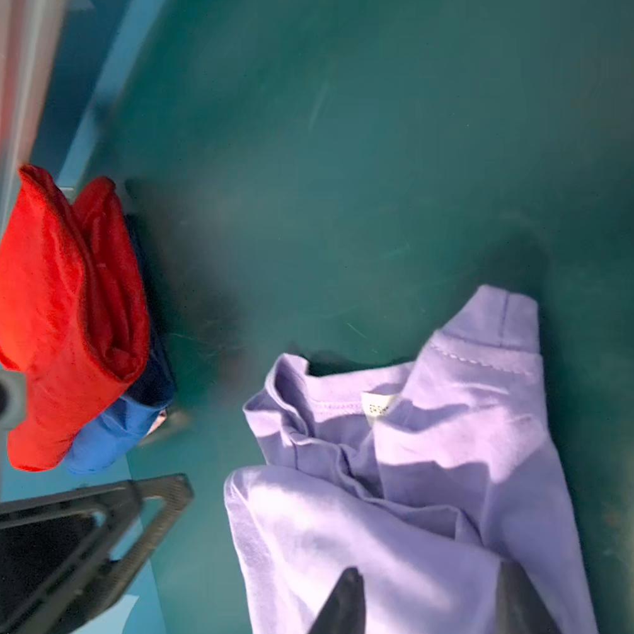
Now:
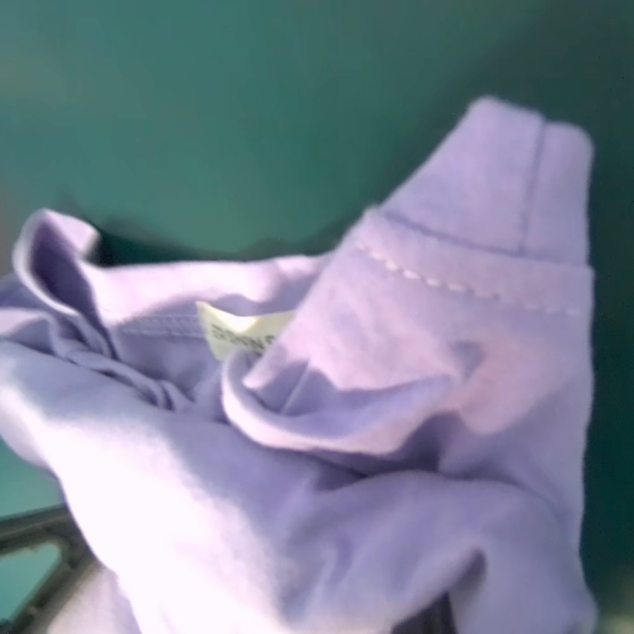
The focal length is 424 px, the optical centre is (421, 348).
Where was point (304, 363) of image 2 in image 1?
moved
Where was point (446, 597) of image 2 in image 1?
moved
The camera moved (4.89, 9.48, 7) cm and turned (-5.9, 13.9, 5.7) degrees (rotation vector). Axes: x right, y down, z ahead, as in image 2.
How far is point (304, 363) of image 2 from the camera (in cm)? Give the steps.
Same point in image 1: it moved, so can't triangulate
Depth ≈ 9.3 cm
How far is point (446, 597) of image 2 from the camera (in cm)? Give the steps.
Same point in image 1: it moved, so can't triangulate
Depth ≈ 7.9 cm
